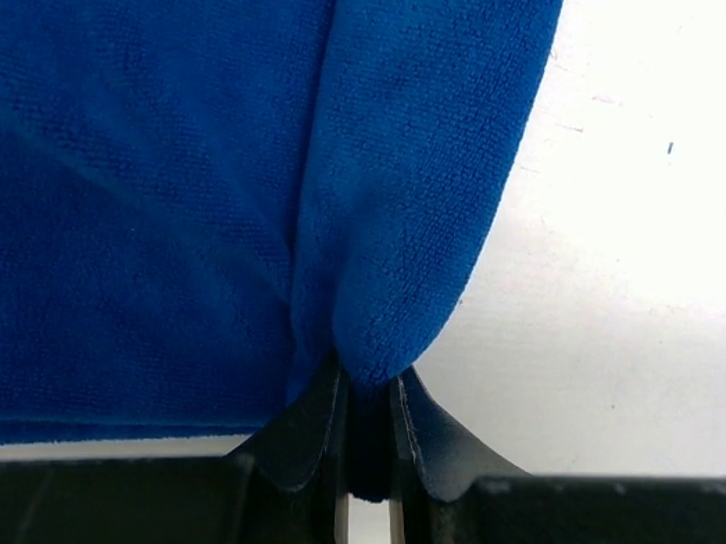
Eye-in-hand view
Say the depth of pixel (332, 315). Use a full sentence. Pixel (332, 315) sits 14 cm from the camera.
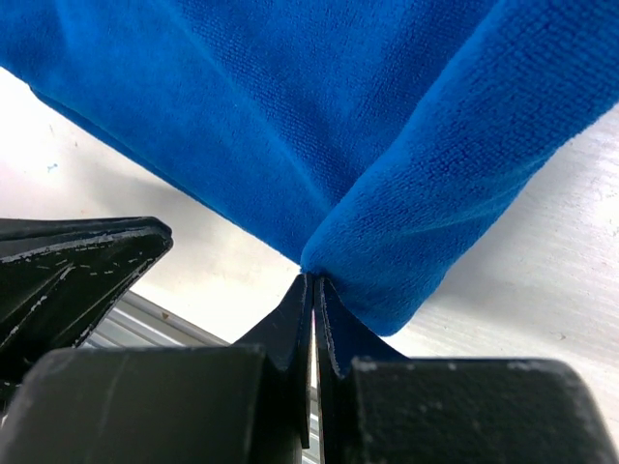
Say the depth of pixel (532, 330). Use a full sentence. Pixel (532, 330) sits 15 cm from the camera.
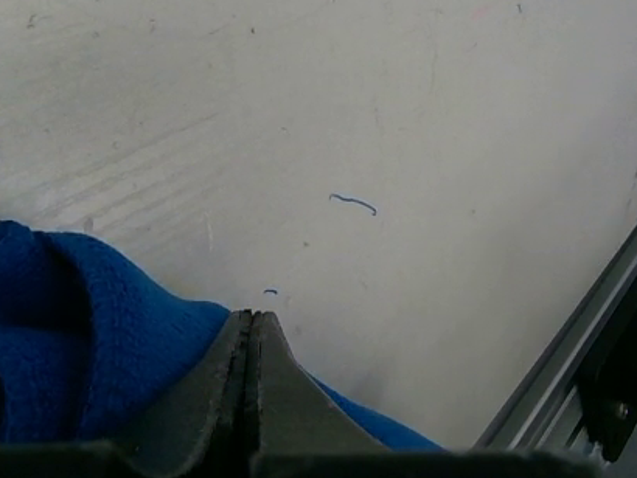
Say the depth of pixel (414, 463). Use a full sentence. Pixel (414, 463) sits 3 cm from the camera.
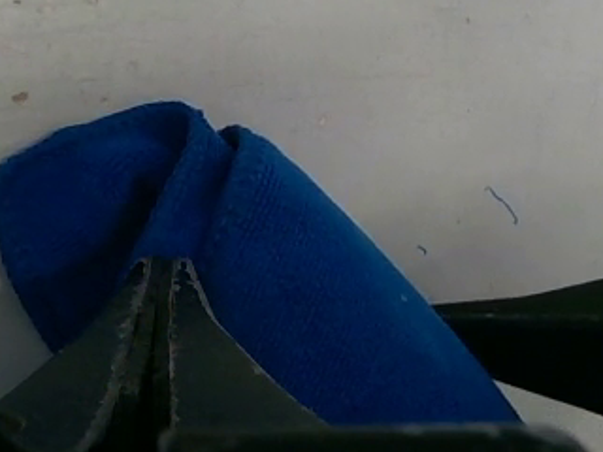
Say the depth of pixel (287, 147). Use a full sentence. Pixel (287, 147) sits 20 cm from the camera.
